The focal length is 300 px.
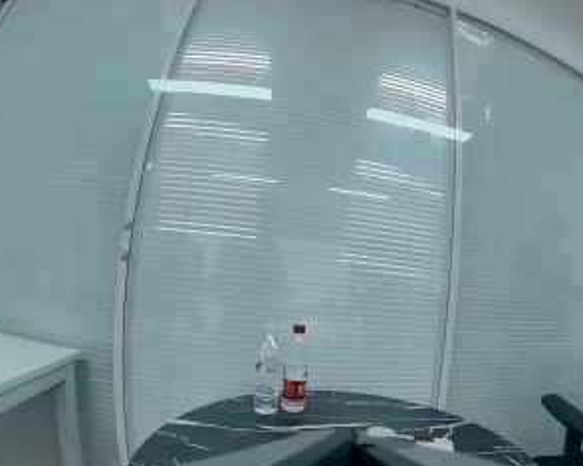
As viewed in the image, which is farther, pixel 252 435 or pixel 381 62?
pixel 381 62

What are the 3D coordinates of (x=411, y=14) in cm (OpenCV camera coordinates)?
(47.6, -98.3, 112.8)

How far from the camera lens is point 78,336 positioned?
2.918 ft

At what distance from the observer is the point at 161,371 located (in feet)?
2.926

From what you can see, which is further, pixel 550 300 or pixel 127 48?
pixel 127 48

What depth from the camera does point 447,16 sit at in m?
1.142

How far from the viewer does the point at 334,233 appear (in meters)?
0.966

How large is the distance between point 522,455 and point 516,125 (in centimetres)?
125.1

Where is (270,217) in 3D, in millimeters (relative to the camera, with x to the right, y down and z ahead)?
(-67, -51, 973)

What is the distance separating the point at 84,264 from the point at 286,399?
782 mm

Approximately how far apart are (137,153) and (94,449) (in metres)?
1.013

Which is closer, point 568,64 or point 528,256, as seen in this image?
point 528,256

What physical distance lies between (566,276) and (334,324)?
1.047 meters

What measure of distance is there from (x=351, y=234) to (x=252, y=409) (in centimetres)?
60.4

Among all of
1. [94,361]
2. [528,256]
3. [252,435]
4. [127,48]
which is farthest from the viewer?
[127,48]

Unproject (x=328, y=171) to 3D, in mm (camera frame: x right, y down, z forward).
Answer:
(118, -207, 998)

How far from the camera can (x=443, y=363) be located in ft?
2.880

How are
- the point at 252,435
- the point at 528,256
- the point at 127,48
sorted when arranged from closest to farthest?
the point at 252,435 < the point at 528,256 < the point at 127,48

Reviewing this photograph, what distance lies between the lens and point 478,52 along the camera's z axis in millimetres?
1107

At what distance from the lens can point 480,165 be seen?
1.008 m

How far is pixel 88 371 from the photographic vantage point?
0.871 m

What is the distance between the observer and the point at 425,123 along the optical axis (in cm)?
103.5

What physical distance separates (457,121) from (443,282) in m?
0.630
